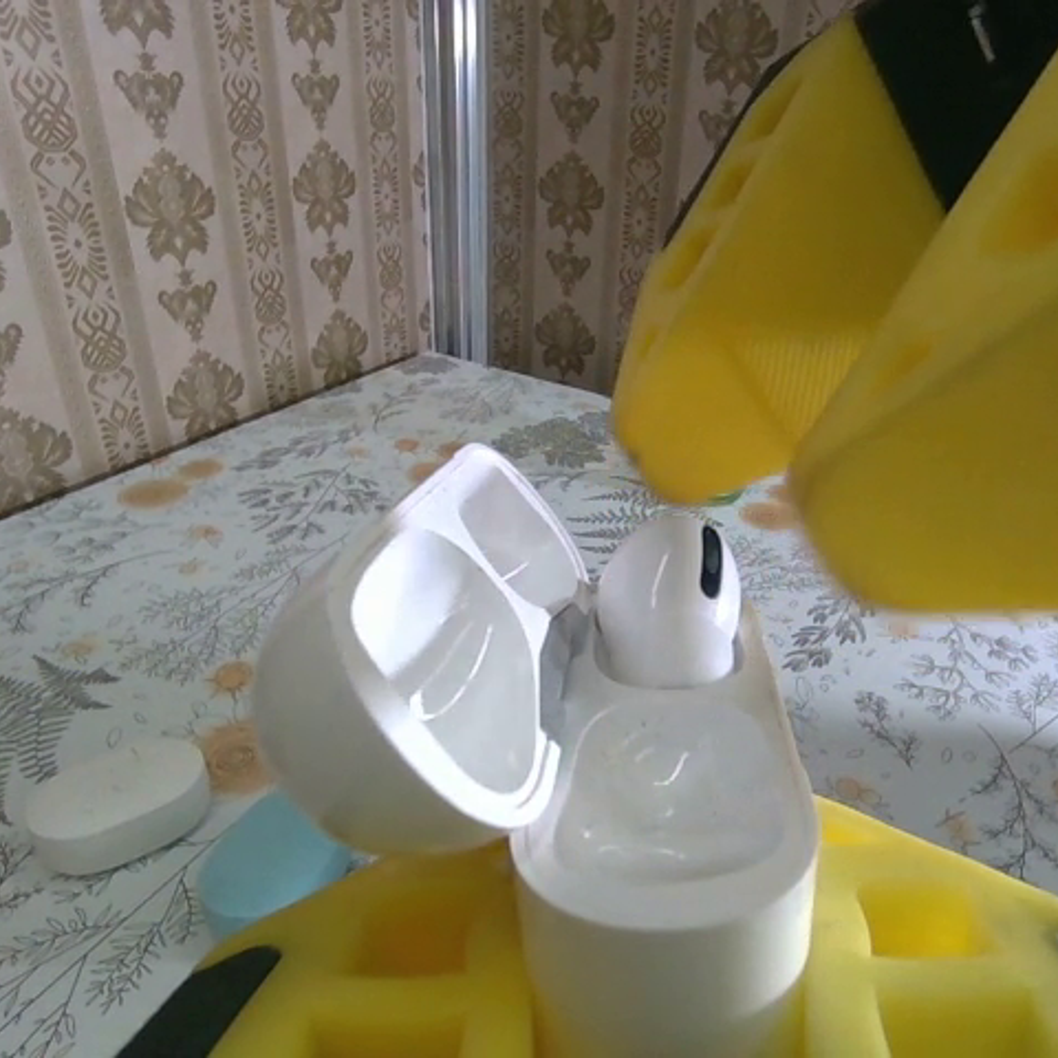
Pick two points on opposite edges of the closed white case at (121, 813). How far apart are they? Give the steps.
Physical size: about 4.3 cm
Edges: (99, 754), (138, 857)
Apparent size = sqrt((138 - 99)^2 + (857 - 754)^2) = 110 px
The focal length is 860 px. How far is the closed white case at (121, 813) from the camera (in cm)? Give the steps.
Depth = focal length * physical size / apparent size = 860 * 4.3 / 110 = 33.6 cm
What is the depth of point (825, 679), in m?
0.451
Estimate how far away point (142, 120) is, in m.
0.544
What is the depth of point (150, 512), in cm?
53.9
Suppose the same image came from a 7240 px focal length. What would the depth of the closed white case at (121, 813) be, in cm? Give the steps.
Depth = focal length * physical size / apparent size = 7240 * 4.3 / 110 = 283.0 cm
